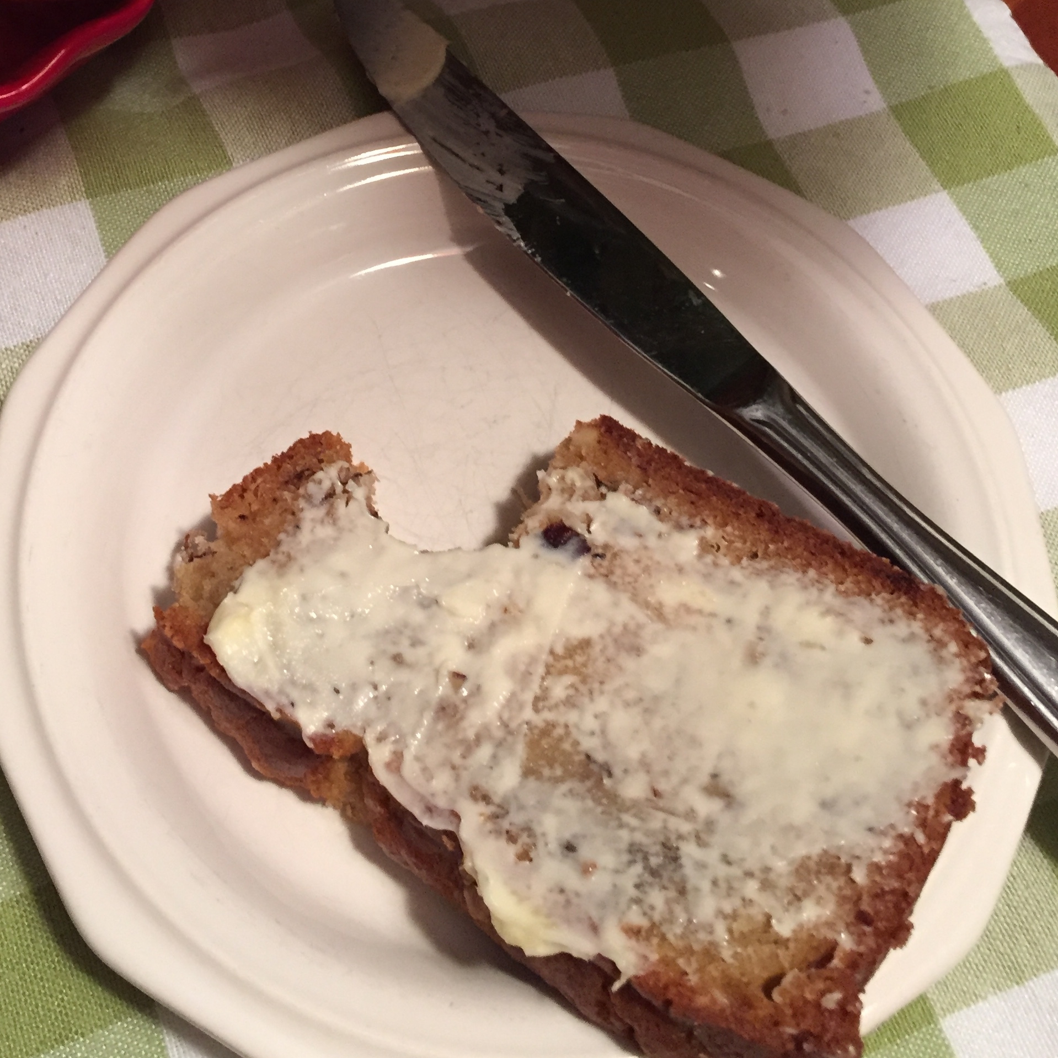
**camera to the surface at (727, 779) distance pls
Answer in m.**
Around 0.24 m.

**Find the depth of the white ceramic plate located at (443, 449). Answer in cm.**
It's about 29 cm away.

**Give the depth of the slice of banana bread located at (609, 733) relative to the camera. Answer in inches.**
Around 10 in.

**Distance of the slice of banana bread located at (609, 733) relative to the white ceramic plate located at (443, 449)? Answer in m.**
It comes to 0.06 m.

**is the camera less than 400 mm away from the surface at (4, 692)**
Yes

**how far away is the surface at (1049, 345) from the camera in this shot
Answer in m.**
It's roughly 0.30 m from the lens.

